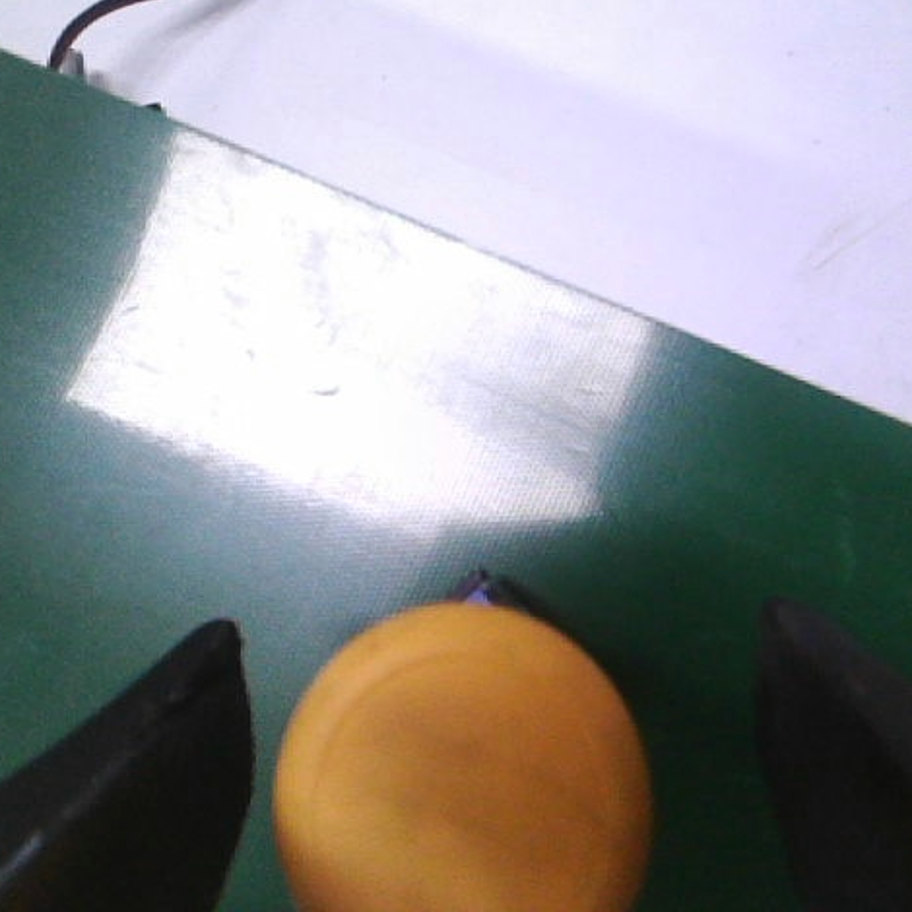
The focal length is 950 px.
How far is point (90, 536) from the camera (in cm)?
17.5
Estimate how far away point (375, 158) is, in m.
0.26
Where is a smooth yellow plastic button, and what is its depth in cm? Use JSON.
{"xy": [462, 771], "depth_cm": 10.5}
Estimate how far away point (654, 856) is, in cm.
16.5
